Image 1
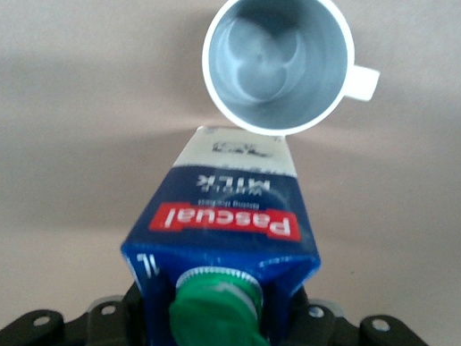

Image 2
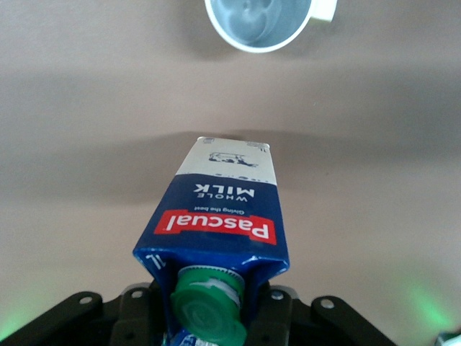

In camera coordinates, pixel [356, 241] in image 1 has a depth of thirteen inches.
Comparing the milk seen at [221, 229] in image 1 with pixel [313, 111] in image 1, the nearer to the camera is the milk seen at [221, 229] in image 1.
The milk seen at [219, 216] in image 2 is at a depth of five inches.
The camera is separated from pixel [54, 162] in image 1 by twelve inches.
